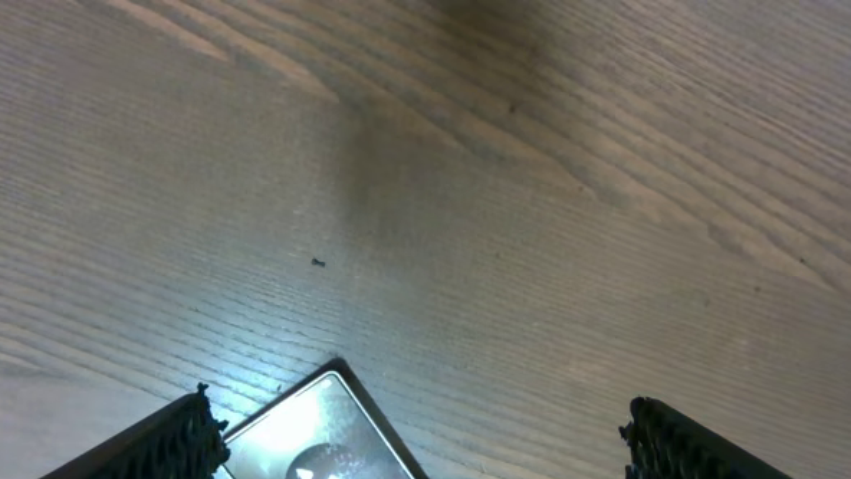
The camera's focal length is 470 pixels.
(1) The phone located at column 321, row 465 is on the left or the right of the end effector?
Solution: left
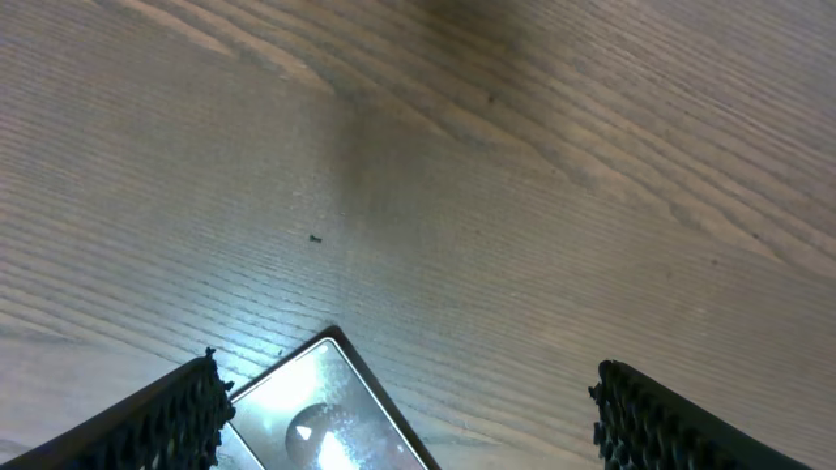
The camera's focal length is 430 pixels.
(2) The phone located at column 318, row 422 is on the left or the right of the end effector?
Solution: left
